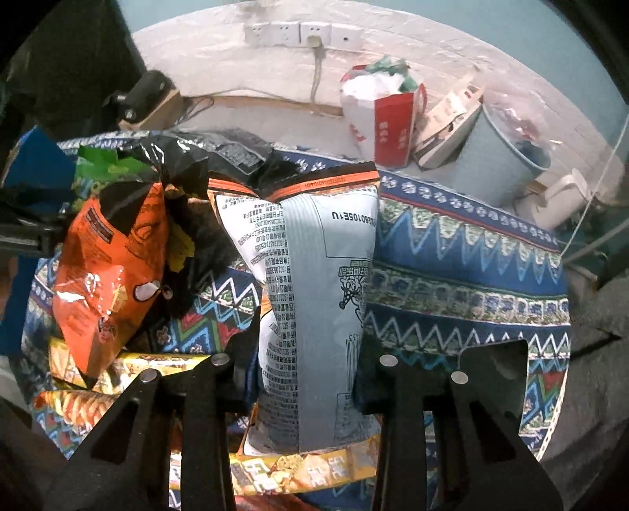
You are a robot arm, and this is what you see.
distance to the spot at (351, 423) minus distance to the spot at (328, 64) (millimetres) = -463
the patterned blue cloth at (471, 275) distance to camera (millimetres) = 160
